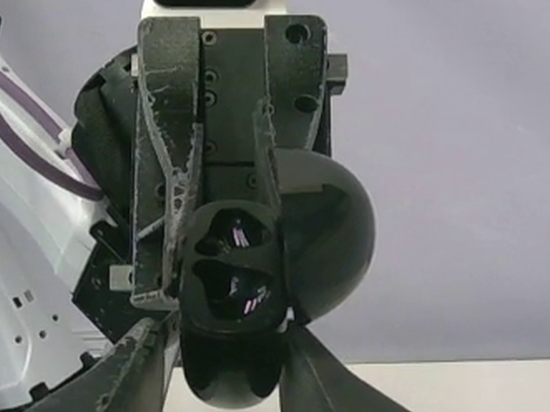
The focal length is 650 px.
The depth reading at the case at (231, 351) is 117 millimetres.
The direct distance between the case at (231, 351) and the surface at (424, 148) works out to 641 millimetres.
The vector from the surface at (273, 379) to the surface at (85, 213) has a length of 244 millimetres.
